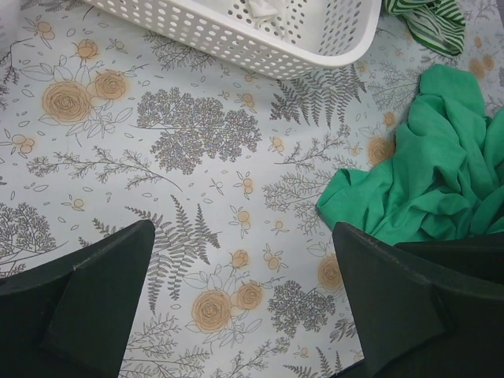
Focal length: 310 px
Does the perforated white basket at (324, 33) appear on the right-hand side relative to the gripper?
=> yes
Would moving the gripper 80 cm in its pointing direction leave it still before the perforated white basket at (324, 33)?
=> no
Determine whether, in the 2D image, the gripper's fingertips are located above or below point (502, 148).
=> below
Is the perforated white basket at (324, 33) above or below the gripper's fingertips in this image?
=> above
